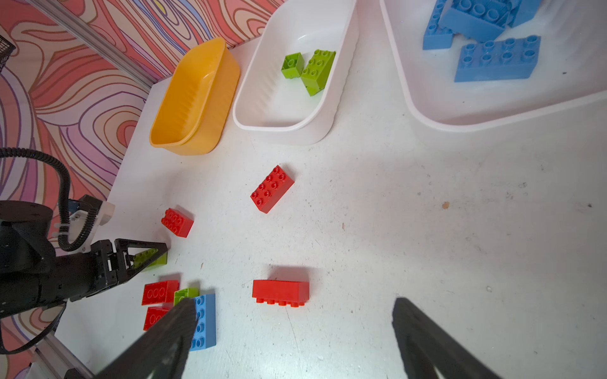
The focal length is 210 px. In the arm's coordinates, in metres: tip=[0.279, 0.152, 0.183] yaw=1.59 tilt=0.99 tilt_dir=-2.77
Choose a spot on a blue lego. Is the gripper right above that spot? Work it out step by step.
Blue lego: at (205, 334)
Spot straight below the gripper: (362, 299)
Gap right in the picture ≈ -0.213 m
Gap up in the picture ≈ -0.042 m
Picture right, in the arm's axes = (cos(yaw), sin(yaw)) = (cos(1.59), sin(1.59)) = (-0.019, 1.000)
Picture up, in the arm's axes = (-sin(yaw), cos(yaw)) = (-1.000, -0.019)
Move = gap right · picture right + gap up · picture up = -0.213 · (-0.019, 1.000) + (-0.042) · (-1.000, -0.019) = (0.046, -0.212) m
Target = tip + move = (0.279, 0.152) + (0.046, -0.212) = (0.325, -0.060) m
Distance to move = √(0.046² + (-0.212)²) = 0.217 m
Lined up (within 0.02 m)? 0.217 ≥ 0.02, so no
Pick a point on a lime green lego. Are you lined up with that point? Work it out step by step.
Lime green lego: at (294, 61)
Spot straight below the gripper: (362, 299)
Gap right in the picture ≈ -0.058 m
Gap up in the picture ≈ 0.350 m
Picture right, in the arm's axes = (cos(yaw), sin(yaw)) = (cos(1.59), sin(1.59)) = (-0.019, 1.000)
Picture up, in the arm's axes = (-sin(yaw), cos(yaw)) = (-1.000, -0.019)
Move = gap right · picture right + gap up · picture up = -0.058 · (-0.019, 1.000) + 0.350 · (-1.000, -0.019) = (-0.349, -0.065) m
Target = tip + move = (0.279, 0.152) + (-0.349, -0.065) = (-0.070, 0.087) m
Distance to move = √((-0.349)² + (-0.065)²) = 0.355 m
Lined up (within 0.02 m)? 0.355 ≥ 0.02, so no
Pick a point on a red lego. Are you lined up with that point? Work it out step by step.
Red lego: at (270, 291)
Spot straight below the gripper: (362, 299)
Gap right in the picture ≈ -0.100 m
Gap up in the picture ≈ 0.008 m
Picture right, in the arm's axes = (cos(yaw), sin(yaw)) = (cos(1.59), sin(1.59)) = (-0.019, 1.000)
Picture up, in the arm's axes = (-sin(yaw), cos(yaw)) = (-1.000, -0.019)
Move = gap right · picture right + gap up · picture up = -0.100 · (-0.019, 1.000) + 0.008 · (-1.000, -0.019) = (-0.006, -0.100) m
Target = tip + move = (0.279, 0.152) + (-0.006, -0.100) = (0.273, 0.052) m
Distance to move = √((-0.006)² + (-0.100)²) = 0.100 m
Lined up (within 0.02 m)? 0.100 ≥ 0.02, so no
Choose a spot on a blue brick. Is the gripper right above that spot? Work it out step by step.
Blue brick: at (502, 59)
Spot straight below the gripper: (362, 299)
Gap right in the picture ≈ 0.176 m
Gap up in the picture ≈ 0.207 m
Picture right, in the arm's axes = (cos(yaw), sin(yaw)) = (cos(1.59), sin(1.59)) = (-0.019, 1.000)
Picture up, in the arm's axes = (-sin(yaw), cos(yaw)) = (-1.000, -0.019)
Move = gap right · picture right + gap up · picture up = 0.176 · (-0.019, 1.000) + 0.207 · (-1.000, -0.019) = (-0.210, 0.172) m
Target = tip + move = (0.279, 0.152) + (-0.210, 0.172) = (0.069, 0.324) m
Distance to move = √((-0.210)² + 0.172²) = 0.271 m
Lined up (within 0.02 m)? 0.271 ≥ 0.02, so no
